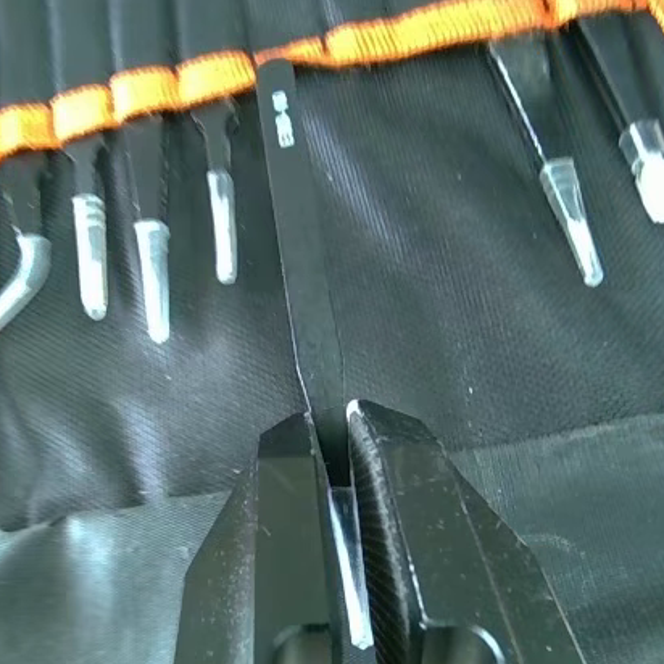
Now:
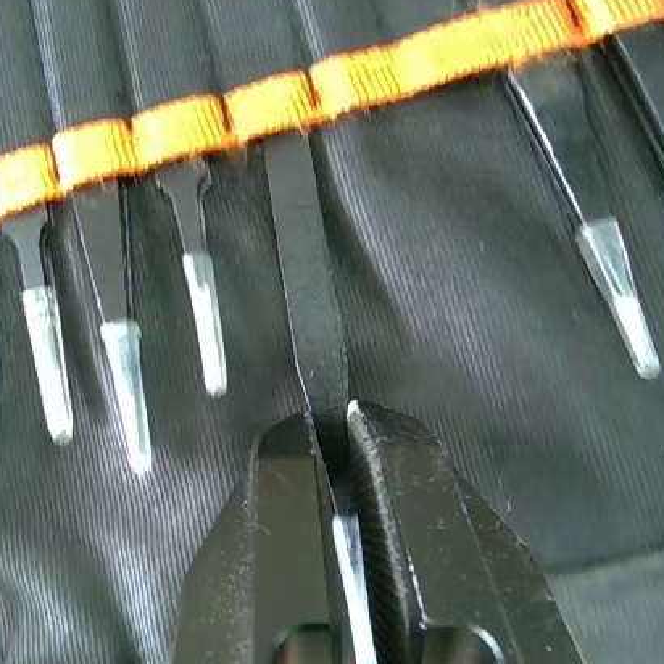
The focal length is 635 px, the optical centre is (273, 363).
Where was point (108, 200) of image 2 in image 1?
[153, 129]
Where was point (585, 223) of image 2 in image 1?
[546, 162]
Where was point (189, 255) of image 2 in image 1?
[213, 172]
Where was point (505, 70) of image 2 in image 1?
[486, 42]
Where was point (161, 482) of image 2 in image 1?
[176, 354]
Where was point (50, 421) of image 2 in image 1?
[86, 303]
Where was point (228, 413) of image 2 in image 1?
[235, 296]
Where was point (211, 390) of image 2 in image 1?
[223, 279]
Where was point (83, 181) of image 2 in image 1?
[134, 114]
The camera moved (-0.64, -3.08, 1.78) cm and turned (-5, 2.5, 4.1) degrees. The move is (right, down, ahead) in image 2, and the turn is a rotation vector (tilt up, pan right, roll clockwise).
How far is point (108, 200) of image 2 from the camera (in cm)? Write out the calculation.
Same point in image 1: (153, 129)
Lens distortion: small
With the camera's turn undone = (153, 129) rotated by (5, -2.5, -4.1) degrees = (100, 72)
Disparity in y = 72 - 200 = -128 px
Pixels from centre = 72 - 363 = -291 px
Depth = (focal length · move down - pixels from centre · move ahead) / disparity = (635 · (-3.08) - (-291) · 1.78) / (-128) = (-1955.8 - (-517.98)) / (-128) = -1437.82 / (-128) = 11.2 cm
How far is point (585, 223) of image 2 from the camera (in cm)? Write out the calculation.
Same point in image 1: (546, 162)
Lens distortion: small
With the camera's turn undone = (546, 162) rotated by (5, -2.5, -4.1) degrees = (505, 85)
Disparity in y = 85 - 223 = -138 px
Pixels from centre = 85 - 363 = -278 px
Depth = (focal length · move down - pixels from centre · move ahead) / disparity = (635 · (-3.08) - (-278) · 1.78) / (-138) = (-1955.8 - (-494.84)) / (-138) = -1460.96 / (-138) = 10.6 cm
